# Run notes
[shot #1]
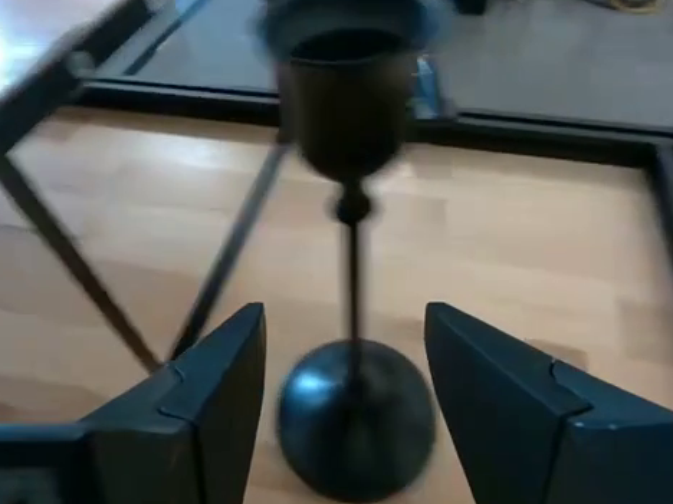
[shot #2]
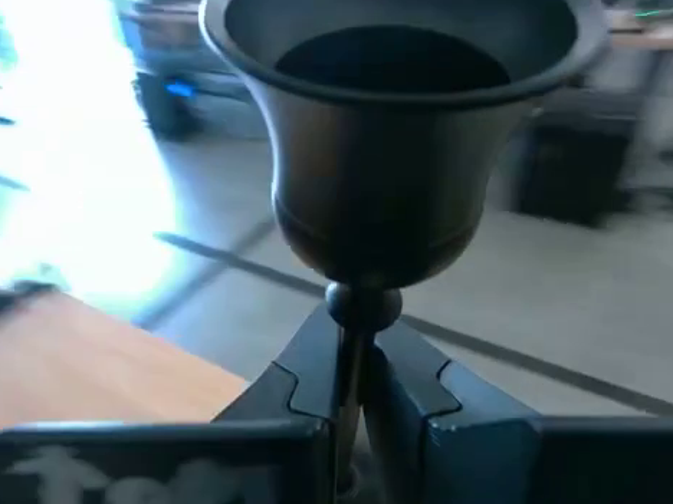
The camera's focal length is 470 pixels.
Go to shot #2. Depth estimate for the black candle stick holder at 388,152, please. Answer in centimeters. About 6.0 centimeters.
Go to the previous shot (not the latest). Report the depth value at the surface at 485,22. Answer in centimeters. It's 234.9 centimeters away.
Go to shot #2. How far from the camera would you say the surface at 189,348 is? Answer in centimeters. Around 180.2 centimeters.
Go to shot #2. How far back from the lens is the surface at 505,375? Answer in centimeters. About 168.4 centimeters.
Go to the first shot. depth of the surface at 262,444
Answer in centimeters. It's about 19.8 centimeters away.
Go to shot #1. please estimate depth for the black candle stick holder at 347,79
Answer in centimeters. Its depth is about 7.4 centimeters.
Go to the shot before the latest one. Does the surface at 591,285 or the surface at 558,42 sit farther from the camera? The surface at 558,42 sits farther back.
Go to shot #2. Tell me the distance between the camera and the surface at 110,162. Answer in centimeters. About 329.7 centimeters.
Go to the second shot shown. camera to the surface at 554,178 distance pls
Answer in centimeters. Somewhere near 252.6 centimeters.
